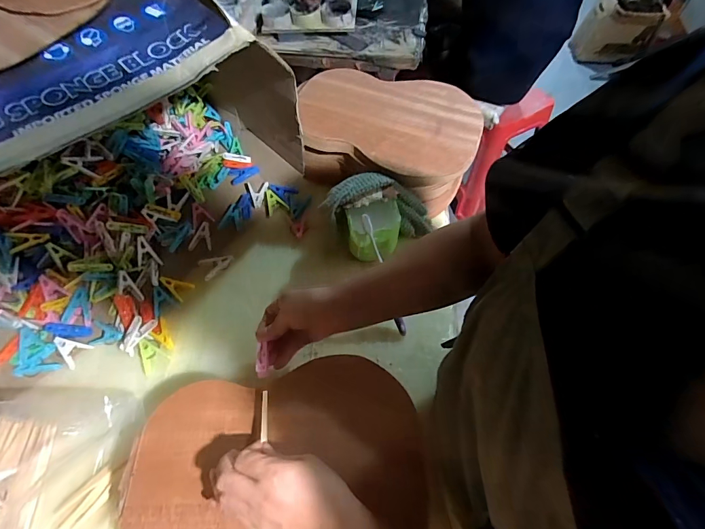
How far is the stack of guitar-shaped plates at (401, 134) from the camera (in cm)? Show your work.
Opposite edges: (297, 96), (476, 153)
Actual span ≈ 34.1 cm
Span in the image = √((476 − 297)² + (153 − 96)²) = 188 px
Focal length ≈ 380 px
Distance from the camera = focal length × actual span / span in the image = 380 × 34.1 / 188 = 68.9 cm
